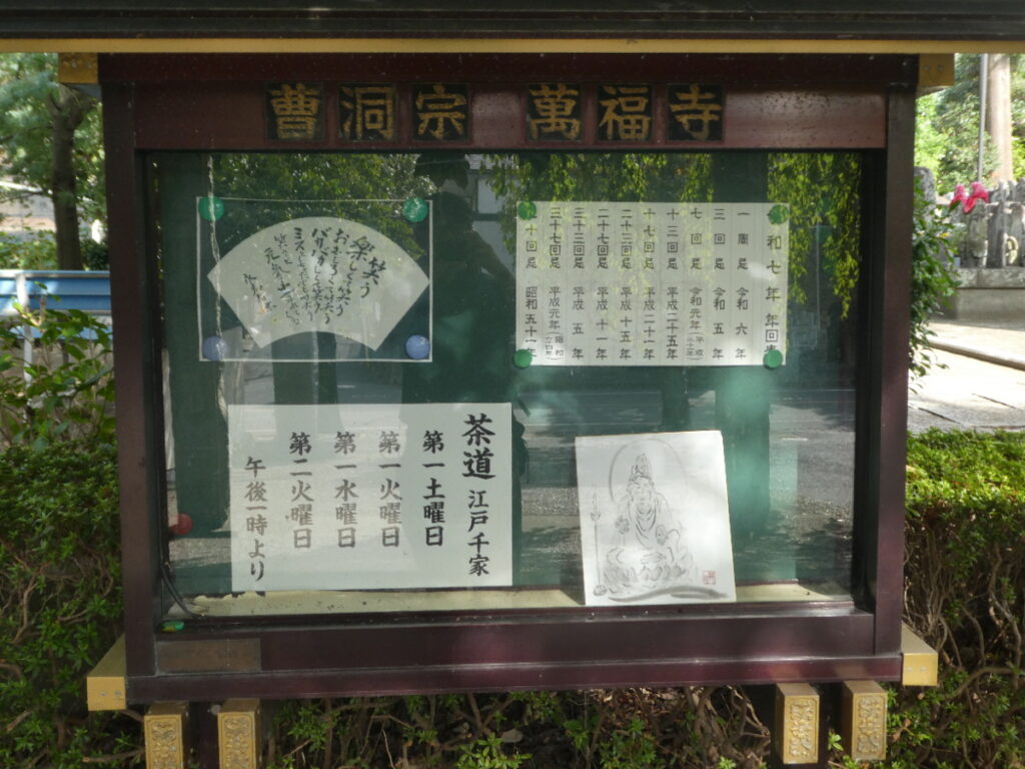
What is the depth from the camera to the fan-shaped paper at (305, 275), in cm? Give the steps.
Edges: (207, 278), (429, 280)
Physical size parallel to the image plane ~ 34.3 cm
Size in pixels = sqrt((429 - 207)**2 + (280 - 278)**2) = 222 px
Focal length ~ 1100 px
Distance from the camera = focal length * physical size / size in pixels = 1100 * 34.3 / 222 = 170.0 cm
